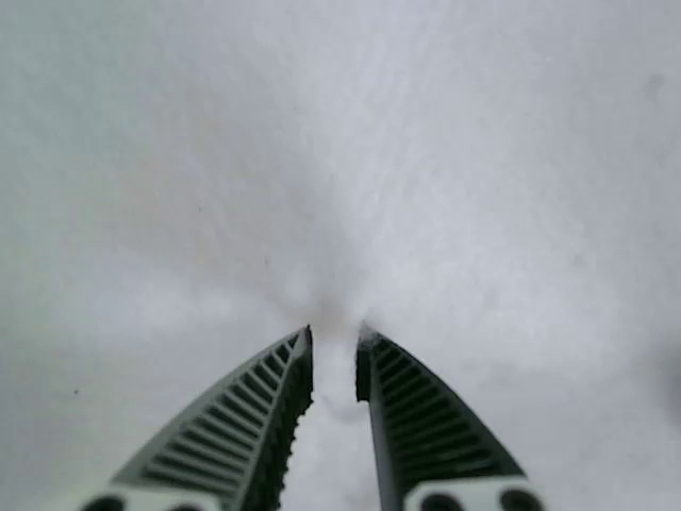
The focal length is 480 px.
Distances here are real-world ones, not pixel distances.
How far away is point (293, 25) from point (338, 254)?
6.1 centimetres

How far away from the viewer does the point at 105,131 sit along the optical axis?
12.8 cm

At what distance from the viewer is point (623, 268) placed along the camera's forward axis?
0.451ft

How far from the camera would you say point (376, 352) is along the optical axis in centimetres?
12.1

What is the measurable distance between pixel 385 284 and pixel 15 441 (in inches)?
4.70

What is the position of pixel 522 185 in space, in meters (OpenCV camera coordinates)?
(0.050, -0.020, 0.133)

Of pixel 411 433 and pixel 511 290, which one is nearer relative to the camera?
pixel 411 433

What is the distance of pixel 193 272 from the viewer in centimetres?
13.5

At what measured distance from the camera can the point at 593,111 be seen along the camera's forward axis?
0.129 m

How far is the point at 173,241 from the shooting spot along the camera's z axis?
5.24 inches

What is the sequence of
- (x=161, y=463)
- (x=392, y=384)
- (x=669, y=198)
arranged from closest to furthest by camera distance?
(x=161, y=463) → (x=392, y=384) → (x=669, y=198)

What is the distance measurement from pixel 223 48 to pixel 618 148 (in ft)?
0.357

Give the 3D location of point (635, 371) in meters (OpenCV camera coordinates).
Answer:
(0.088, 0.034, 0.143)

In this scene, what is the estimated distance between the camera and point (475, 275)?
13.7 cm

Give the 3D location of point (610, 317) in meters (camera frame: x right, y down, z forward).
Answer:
(0.078, 0.018, 0.140)

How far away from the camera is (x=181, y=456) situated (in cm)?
8.5

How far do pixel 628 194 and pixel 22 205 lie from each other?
0.544 ft

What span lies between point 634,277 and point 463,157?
0.061 metres

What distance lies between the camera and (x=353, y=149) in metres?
0.130

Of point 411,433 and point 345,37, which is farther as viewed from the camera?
point 345,37

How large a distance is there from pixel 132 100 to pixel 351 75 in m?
0.058

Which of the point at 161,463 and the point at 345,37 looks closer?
the point at 161,463

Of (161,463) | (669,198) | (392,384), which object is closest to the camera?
(161,463)
